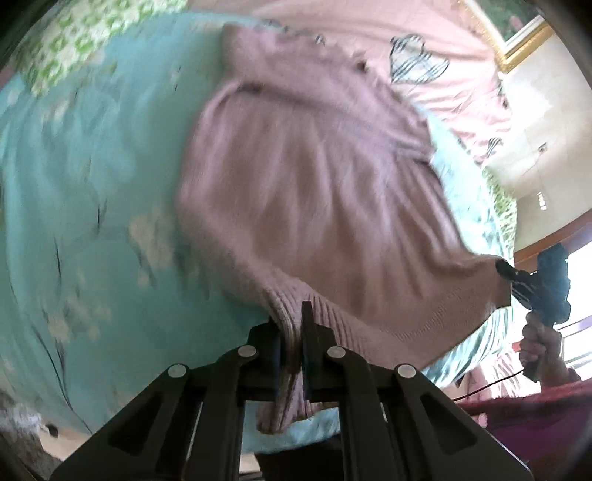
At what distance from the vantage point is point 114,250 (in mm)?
134

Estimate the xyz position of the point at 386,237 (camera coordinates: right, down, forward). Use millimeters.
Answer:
(111, -12, 255)

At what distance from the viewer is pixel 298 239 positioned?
224 mm

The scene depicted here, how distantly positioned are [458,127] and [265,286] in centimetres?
90.5

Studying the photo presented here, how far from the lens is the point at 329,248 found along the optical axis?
9.11 inches

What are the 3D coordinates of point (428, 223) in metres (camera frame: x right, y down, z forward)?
(0.213, -0.038, 0.311)

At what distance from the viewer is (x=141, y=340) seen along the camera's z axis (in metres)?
0.12

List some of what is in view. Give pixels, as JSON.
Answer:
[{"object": "bed", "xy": [93, 184]}, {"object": "mauve sweater", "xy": [314, 192]}, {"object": "pink quilt", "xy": [426, 47]}]

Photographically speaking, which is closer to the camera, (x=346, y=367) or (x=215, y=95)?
(x=346, y=367)

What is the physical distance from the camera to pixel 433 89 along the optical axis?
1.570 ft

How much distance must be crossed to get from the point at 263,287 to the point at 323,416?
0.21 m

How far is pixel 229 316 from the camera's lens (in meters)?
0.16

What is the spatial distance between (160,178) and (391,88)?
23.70 inches

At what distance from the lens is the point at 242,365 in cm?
6.6

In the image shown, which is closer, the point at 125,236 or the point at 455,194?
the point at 125,236

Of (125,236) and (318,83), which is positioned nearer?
(125,236)

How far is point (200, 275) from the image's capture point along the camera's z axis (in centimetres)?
15.9

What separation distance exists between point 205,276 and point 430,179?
0.47 meters
